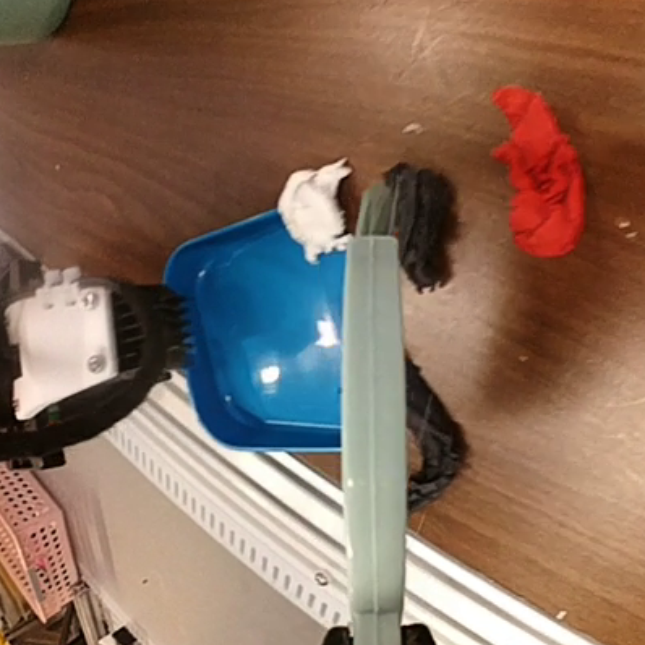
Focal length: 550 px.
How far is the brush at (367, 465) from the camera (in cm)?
8.5
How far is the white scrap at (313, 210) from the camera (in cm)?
26.3
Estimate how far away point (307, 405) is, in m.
0.294
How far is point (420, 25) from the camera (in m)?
0.197
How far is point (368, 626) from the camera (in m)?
0.080
